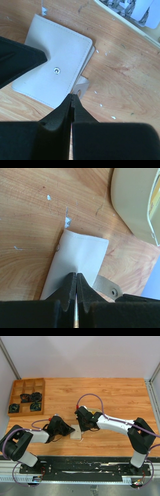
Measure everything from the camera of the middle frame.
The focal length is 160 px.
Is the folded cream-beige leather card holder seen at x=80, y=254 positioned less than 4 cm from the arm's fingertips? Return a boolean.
true
